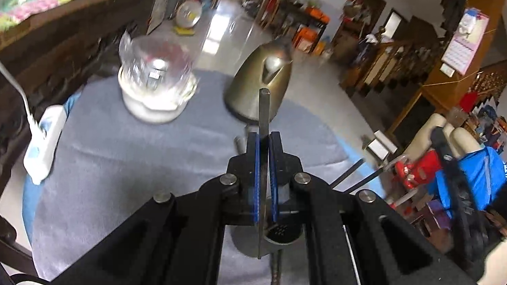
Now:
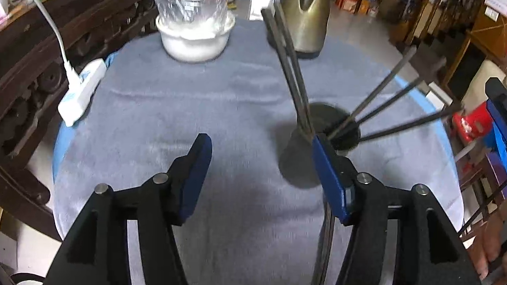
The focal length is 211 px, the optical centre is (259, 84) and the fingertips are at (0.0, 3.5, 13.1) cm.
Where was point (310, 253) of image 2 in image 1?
out of view
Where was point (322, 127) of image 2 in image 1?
[266, 214]
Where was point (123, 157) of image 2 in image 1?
[91, 222]
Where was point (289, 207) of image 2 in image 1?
[242, 272]
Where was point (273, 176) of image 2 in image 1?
[227, 247]
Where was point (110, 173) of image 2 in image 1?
[83, 237]
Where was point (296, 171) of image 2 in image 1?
[246, 244]
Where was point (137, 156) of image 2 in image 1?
[105, 222]
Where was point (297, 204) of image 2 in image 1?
[249, 269]
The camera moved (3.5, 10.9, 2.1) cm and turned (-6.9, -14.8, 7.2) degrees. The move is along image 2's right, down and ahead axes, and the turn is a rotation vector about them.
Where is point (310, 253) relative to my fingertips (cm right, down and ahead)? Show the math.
Match in image 1: out of view, so can't triangulate
Depth ≈ 20.4 cm
Right of the camera ≈ 6.6 cm
Down from the camera ≈ 22.1 cm
Offset = (right, down, depth) − fingertips = (6.6, 22.1, 20.4) − (0.0, 3.5, 13.1) = (6.6, 18.6, 7.3) cm
If I closed now, would that point be between the fingertips? no
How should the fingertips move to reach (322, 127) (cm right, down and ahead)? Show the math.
Match in image 1: (266, 214)
Lens distortion: too large to triangulate
Depth ≈ 28.1 cm
Right of the camera ≈ 8.7 cm
Down from the camera ≈ 5.9 cm
Offset = (right, down, depth) − fingertips = (8.7, 5.9, 28.1) − (0.0, 3.5, 13.1) = (8.7, 2.4, 15.0) cm
If I closed now, would that point be between the fingertips? no
